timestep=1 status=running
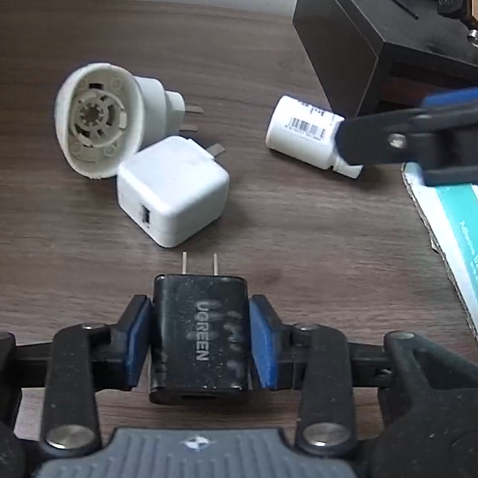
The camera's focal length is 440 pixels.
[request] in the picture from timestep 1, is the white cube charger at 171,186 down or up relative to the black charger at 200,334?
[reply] Up
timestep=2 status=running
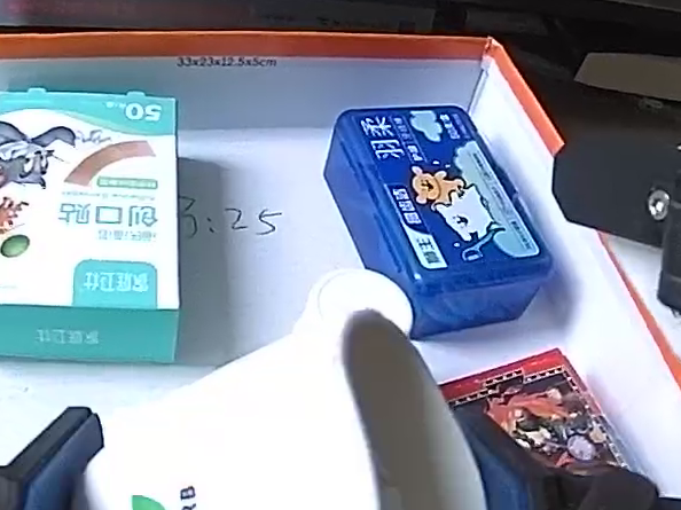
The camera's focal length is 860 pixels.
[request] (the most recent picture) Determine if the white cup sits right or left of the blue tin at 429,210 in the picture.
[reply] Left
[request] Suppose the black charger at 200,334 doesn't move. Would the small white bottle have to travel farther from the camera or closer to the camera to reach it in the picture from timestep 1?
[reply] Closer
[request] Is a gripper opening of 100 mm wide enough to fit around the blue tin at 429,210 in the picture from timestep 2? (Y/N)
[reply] Y
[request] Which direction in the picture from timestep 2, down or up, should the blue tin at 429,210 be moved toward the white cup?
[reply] Down
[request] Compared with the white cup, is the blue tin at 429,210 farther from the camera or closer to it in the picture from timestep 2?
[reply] Farther
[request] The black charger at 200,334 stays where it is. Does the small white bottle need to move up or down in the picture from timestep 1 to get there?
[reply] Down
